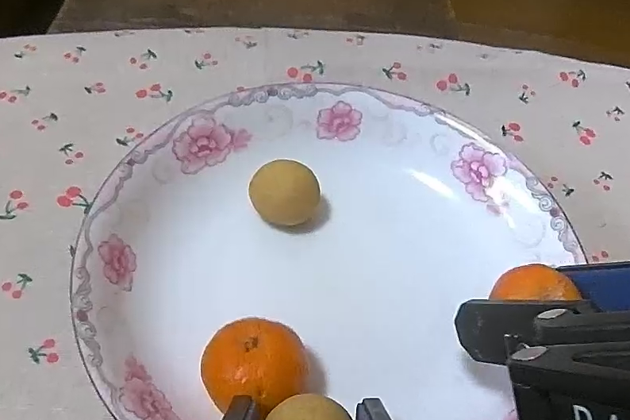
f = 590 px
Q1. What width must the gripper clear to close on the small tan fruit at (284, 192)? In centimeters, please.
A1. 2.7 centimeters

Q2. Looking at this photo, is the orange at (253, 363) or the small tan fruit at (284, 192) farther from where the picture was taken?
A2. the small tan fruit

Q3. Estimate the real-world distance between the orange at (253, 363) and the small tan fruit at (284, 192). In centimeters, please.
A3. 7.8 centimeters

